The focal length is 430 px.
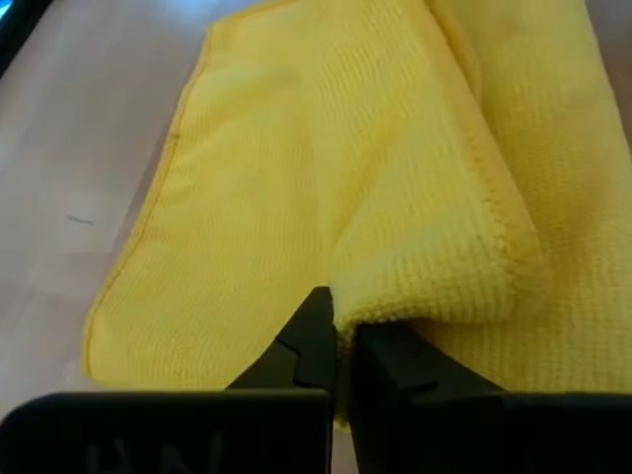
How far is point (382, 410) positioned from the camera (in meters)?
0.071

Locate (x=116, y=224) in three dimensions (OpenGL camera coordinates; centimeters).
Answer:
(-9.7, 0.6, -20.2)

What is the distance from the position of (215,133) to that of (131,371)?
105 mm

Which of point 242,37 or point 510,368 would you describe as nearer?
point 510,368

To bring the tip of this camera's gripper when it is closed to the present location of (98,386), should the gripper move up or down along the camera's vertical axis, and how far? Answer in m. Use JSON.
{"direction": "down", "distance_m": 0.037}

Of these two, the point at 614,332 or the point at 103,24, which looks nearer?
the point at 614,332

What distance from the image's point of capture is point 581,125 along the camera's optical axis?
0.123 metres

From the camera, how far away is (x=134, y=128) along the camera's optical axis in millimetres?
239

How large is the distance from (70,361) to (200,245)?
75 millimetres

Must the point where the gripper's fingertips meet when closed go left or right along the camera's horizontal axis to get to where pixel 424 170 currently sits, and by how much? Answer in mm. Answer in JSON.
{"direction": "right", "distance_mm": 20}

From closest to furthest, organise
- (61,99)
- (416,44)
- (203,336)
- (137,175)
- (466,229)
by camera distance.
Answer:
(466,229) < (416,44) < (203,336) < (137,175) < (61,99)

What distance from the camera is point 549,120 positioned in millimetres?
126

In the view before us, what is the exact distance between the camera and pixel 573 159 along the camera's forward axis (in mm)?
118

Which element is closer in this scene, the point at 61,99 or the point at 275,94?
the point at 275,94

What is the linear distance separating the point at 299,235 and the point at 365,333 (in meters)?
0.068

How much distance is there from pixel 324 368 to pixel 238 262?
91mm

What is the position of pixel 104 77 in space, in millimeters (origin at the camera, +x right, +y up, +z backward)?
(-147, 111, -288)

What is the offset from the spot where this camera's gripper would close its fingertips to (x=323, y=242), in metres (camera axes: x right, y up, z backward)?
(-0.003, 0.018, -0.020)

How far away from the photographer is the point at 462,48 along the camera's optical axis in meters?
0.132

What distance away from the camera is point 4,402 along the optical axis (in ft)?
0.567

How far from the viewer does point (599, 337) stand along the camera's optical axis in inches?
3.81

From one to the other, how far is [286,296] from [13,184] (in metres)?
0.231

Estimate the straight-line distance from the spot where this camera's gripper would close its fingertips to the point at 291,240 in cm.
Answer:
4.3

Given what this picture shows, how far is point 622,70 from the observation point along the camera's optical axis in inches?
5.47

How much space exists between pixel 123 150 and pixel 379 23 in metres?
0.161

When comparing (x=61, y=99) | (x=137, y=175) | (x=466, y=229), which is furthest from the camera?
(x=61, y=99)

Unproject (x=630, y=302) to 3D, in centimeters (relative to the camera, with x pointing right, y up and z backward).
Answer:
(7.1, -1.5, -9.9)
